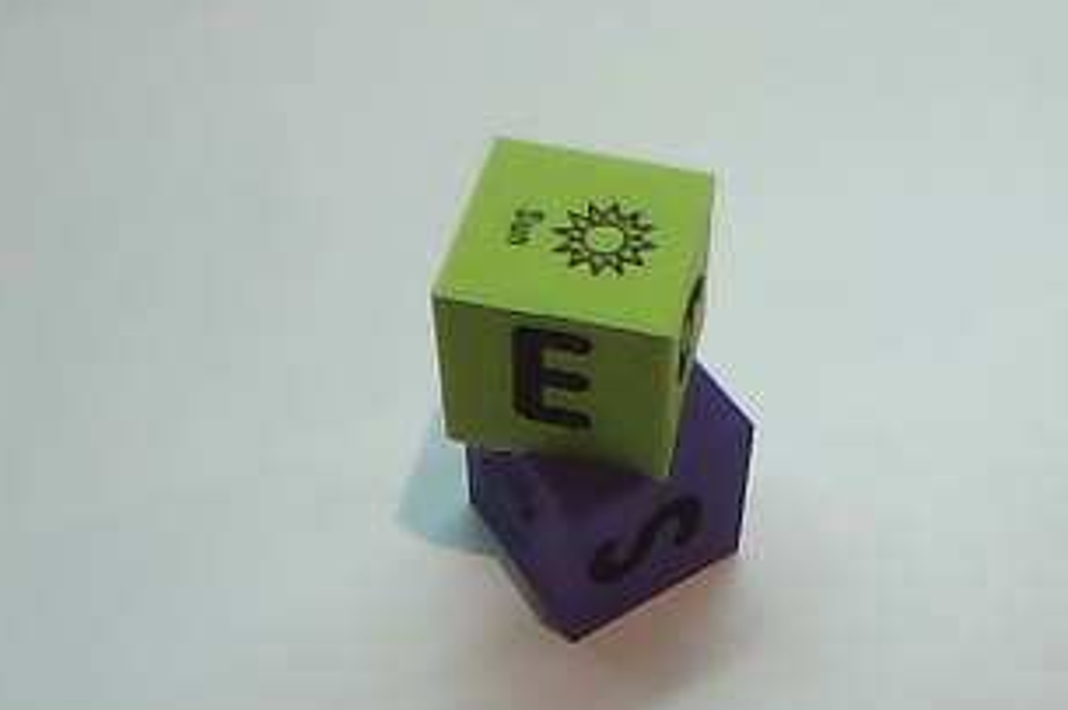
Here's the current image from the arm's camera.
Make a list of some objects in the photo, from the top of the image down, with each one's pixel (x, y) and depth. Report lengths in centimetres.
- green letter cube: [569, 292]; 32.5 cm
- purple letter cube: [586, 540]; 35.2 cm

